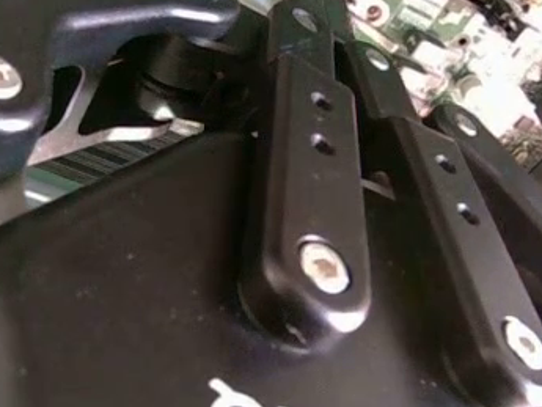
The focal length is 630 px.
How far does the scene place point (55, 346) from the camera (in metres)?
0.062

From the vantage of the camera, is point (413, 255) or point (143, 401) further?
point (413, 255)

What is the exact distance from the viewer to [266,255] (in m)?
0.076

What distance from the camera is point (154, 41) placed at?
0.411 feet

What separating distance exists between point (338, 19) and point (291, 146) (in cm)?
6.8

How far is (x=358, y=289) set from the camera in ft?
0.260

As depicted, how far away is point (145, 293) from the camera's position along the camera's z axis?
0.072 metres

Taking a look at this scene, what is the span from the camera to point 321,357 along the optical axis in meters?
0.076

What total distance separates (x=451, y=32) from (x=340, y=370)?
0.505ft

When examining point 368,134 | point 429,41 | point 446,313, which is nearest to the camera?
point 446,313

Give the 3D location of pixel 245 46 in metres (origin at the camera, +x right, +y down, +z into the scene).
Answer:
(-0.006, -0.034, 0.134)

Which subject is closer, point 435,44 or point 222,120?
point 222,120

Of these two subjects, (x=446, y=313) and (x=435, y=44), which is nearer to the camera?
(x=446, y=313)

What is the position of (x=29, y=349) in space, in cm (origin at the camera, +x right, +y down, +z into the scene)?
(-2.4, 1.5, 6.1)

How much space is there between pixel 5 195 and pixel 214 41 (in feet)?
0.200

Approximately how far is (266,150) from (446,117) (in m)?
0.059

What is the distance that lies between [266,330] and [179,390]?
0.048 ft

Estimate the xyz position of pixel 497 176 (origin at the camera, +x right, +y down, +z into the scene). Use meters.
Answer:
(0.045, -0.005, 0.128)

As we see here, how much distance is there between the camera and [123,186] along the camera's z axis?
3.30 inches

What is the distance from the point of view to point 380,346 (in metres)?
0.082

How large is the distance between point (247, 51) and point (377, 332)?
0.238ft

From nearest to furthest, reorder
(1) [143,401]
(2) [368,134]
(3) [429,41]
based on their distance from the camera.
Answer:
(1) [143,401]
(2) [368,134]
(3) [429,41]

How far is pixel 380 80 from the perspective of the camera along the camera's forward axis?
0.442ft
